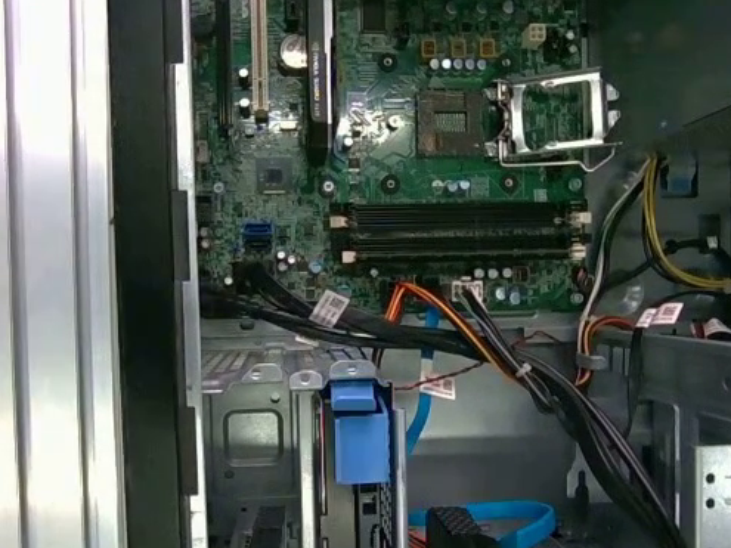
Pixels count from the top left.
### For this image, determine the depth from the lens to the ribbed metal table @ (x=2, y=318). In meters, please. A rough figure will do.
0.35

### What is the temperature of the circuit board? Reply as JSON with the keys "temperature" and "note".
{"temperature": null, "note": "The photo can't show how hot or cold the board is."}

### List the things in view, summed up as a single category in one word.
Electronics

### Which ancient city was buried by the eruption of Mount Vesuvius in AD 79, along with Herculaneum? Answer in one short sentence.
Pompeii was buried by the eruption.

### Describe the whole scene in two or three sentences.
An open desktop computer case is seen from above, with a green circuit board, memory slots and an open metal processor bracket at the top. Bundles of black, orange and yellow cables run across the middle, and a part with a blue plastic latch sits below them. A ribbed silver metal surface is on the left.

